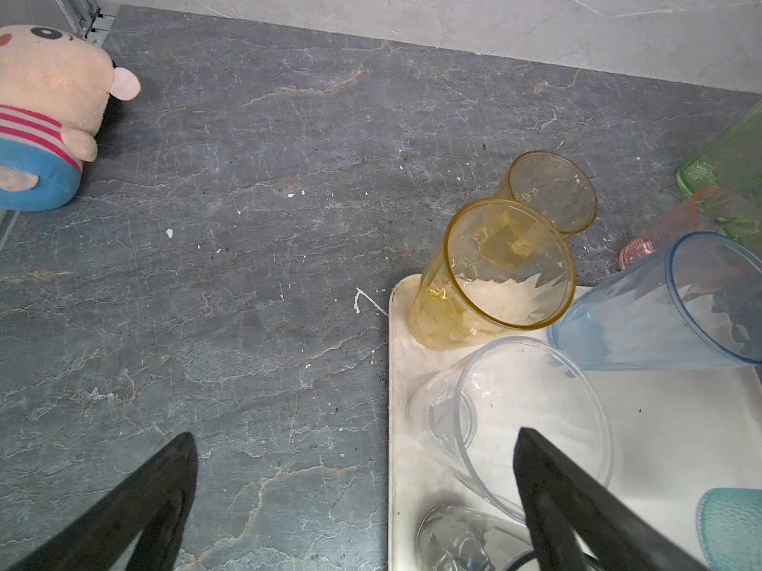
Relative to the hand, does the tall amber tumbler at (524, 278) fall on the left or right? Hmm, right.
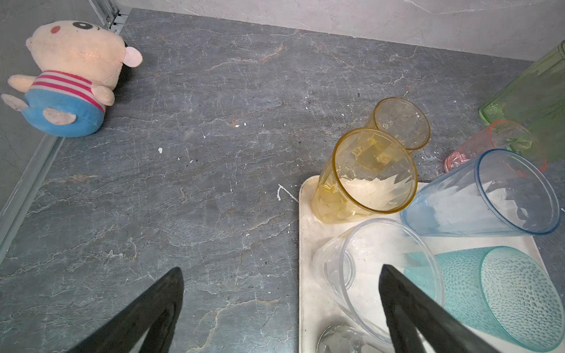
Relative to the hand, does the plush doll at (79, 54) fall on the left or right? Hmm, left.
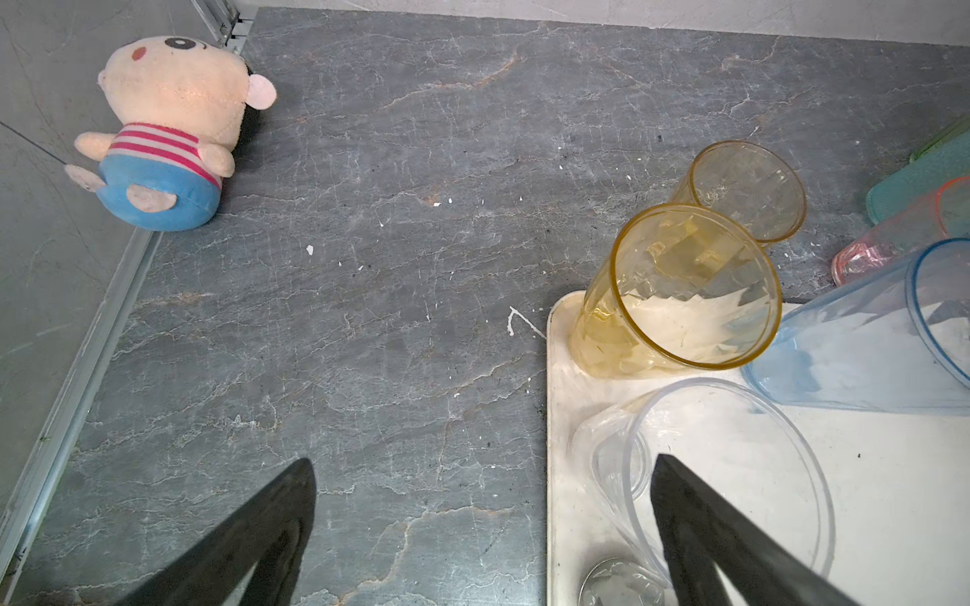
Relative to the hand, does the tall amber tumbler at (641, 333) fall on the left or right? Hmm, right.
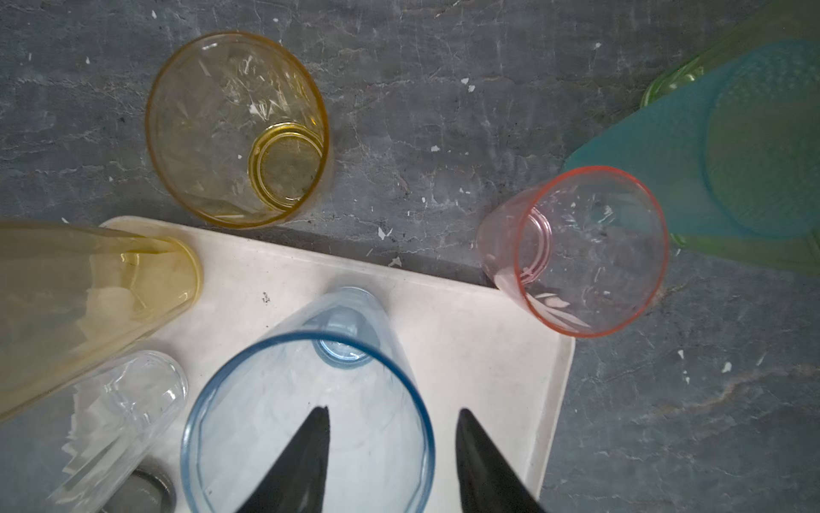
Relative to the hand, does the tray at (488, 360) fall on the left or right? Hmm, right.
